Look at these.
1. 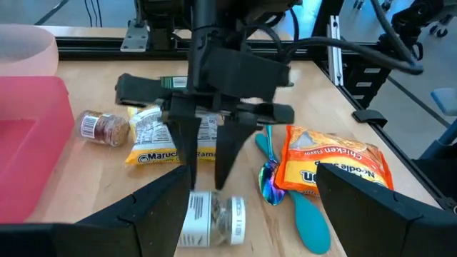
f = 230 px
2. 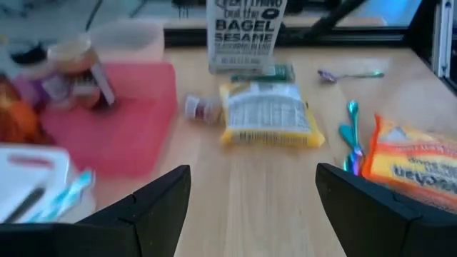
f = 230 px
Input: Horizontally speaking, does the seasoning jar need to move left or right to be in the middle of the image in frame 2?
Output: right
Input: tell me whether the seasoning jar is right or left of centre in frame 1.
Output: left
